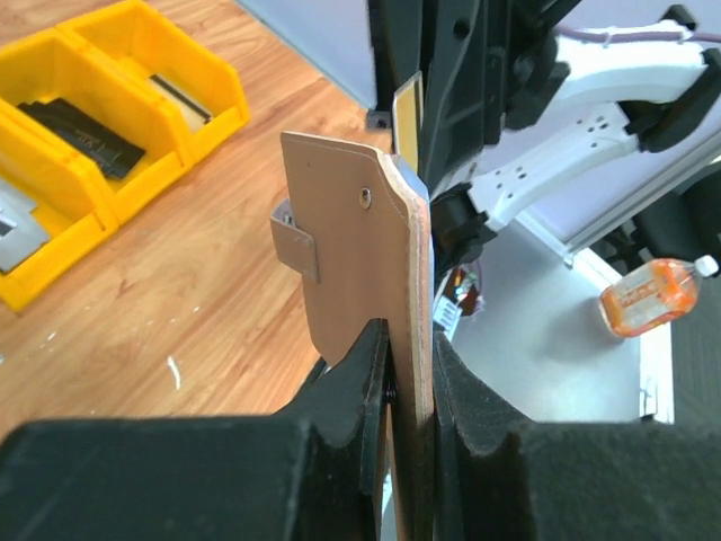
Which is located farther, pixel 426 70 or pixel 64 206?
pixel 64 206

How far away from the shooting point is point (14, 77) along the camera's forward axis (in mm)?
521

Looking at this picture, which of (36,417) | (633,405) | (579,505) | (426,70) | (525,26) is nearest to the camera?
(579,505)

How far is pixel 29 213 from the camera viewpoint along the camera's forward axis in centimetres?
50.2

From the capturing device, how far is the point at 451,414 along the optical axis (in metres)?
0.08

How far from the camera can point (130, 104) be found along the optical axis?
55.1cm

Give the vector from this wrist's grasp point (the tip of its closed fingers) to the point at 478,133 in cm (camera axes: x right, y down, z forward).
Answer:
(4.7, -9.3, 10.7)

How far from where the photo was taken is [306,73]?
0.82 meters

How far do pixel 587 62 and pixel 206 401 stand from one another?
46.0 centimetres

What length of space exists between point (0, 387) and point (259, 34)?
2.073 feet

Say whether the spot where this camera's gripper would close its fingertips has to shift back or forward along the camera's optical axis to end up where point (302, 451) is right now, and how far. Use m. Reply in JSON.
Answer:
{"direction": "back", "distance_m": 0.111}

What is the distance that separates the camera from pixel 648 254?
2.29 m

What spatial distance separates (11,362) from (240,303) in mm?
203

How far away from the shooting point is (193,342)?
20.17 inches

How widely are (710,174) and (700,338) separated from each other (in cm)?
97.4

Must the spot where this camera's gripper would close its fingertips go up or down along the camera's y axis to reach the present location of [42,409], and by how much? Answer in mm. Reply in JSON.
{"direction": "down", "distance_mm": 95}

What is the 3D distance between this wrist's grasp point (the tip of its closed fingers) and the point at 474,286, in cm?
61.9

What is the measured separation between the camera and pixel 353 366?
0.11 metres

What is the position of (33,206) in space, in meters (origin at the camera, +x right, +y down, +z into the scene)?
(-0.314, -0.061, 0.504)

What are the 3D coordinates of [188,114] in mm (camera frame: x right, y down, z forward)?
(-218, -200, 650)

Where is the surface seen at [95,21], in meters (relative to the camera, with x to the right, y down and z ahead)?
(-0.290, -0.274, 0.569)

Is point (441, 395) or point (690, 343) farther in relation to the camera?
point (690, 343)

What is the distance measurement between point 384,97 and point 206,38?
1.923ft

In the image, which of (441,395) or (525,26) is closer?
(441,395)

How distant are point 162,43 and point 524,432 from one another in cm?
71.2

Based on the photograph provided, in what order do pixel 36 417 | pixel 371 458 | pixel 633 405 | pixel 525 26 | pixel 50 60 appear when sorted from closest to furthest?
1. pixel 371 458
2. pixel 525 26
3. pixel 36 417
4. pixel 50 60
5. pixel 633 405

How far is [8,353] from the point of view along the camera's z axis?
0.44 meters
